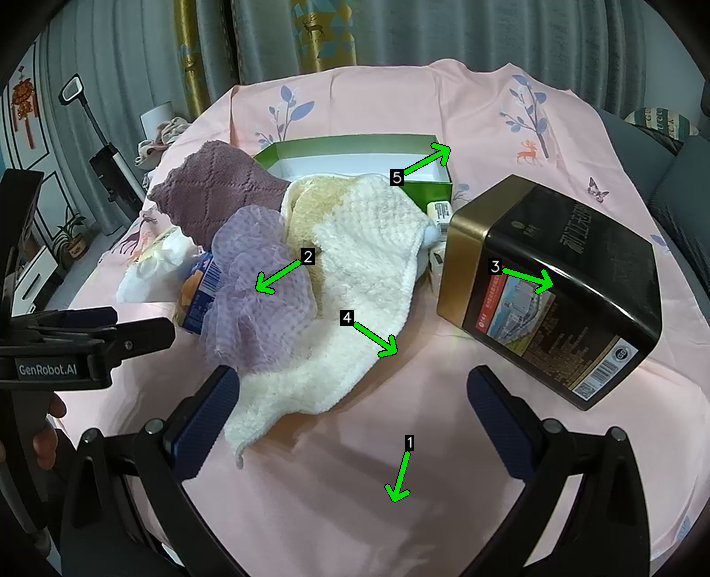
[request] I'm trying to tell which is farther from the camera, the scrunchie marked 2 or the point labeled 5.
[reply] the point labeled 5
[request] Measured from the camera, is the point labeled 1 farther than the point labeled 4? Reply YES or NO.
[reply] NO
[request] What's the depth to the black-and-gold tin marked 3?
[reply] 4.5 inches
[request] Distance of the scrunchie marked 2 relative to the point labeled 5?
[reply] 20.0 inches
